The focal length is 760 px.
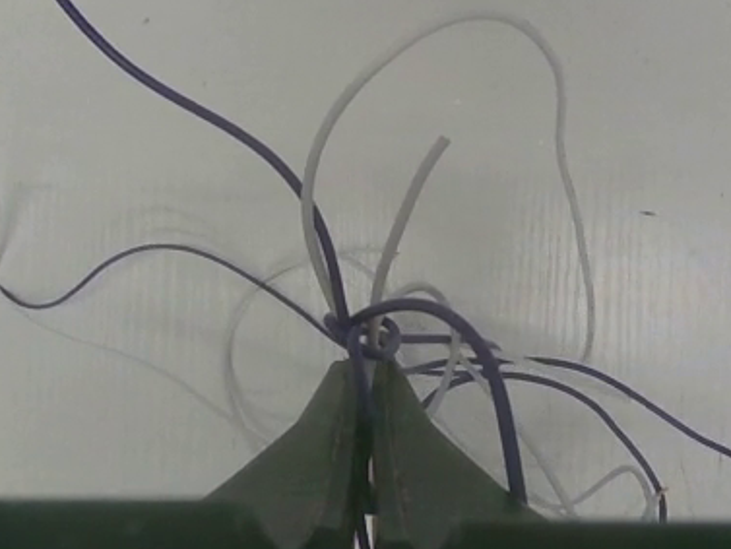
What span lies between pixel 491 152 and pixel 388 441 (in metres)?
0.232

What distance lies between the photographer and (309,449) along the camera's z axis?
0.315ft

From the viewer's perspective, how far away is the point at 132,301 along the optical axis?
328 mm

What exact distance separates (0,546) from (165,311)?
30.1 centimetres

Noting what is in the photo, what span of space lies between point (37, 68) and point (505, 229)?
0.215 m

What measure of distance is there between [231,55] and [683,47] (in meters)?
0.187

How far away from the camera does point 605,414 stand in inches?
11.96

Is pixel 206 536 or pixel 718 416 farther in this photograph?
pixel 718 416

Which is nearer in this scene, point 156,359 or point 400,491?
point 400,491

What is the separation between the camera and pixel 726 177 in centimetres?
30.2

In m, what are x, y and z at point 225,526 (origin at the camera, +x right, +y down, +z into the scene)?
(-0.006, 0.011, 0.034)

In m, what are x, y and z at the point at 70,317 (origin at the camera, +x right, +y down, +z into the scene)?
(-0.127, 0.018, 0.331)

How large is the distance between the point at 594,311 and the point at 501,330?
3.8 cm

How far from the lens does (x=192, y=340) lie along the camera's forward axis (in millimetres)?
325

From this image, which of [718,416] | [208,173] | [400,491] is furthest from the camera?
[208,173]

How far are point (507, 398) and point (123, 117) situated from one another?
0.202 m

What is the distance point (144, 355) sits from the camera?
0.327 meters

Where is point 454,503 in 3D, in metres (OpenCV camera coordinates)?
(0.010, 0.024, 0.079)

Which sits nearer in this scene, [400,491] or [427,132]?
[400,491]

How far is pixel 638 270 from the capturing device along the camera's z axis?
0.304 metres

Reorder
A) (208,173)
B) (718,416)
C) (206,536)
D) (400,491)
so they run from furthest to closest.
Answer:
(208,173), (718,416), (400,491), (206,536)

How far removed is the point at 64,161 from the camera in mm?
333

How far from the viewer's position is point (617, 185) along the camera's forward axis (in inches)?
12.08
